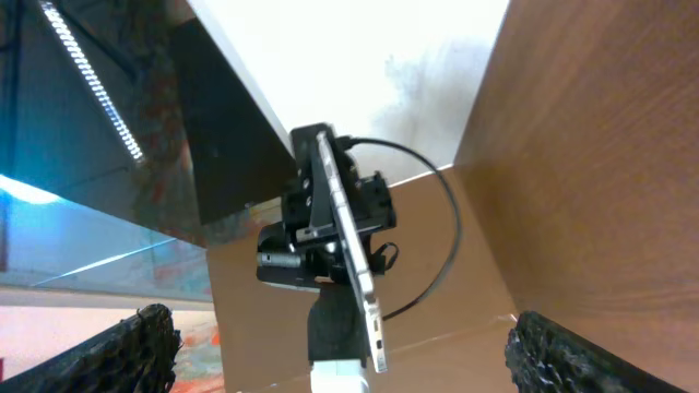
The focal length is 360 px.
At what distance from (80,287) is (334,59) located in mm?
1050

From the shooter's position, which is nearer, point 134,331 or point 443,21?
point 134,331

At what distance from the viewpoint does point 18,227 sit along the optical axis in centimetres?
74.5

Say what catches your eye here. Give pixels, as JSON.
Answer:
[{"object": "phone", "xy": [347, 257]}]

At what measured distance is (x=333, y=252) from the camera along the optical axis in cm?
35.1

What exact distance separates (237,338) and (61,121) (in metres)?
0.636

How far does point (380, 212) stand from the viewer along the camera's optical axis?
320mm

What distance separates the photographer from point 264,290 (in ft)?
3.178

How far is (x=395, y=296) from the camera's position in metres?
0.887

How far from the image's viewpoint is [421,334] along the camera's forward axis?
2.783 feet

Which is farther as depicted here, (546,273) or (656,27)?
(546,273)

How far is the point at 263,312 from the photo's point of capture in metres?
0.948

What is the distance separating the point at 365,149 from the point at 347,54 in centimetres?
29.4

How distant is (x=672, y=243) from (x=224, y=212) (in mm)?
1005

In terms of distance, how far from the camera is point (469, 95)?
0.668 m

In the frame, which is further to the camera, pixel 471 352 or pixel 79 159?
pixel 471 352

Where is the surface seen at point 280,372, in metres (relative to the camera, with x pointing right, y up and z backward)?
(-0.166, -0.442, -0.881)

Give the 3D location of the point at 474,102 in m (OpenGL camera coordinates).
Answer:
(0.252, 0.184, -0.696)
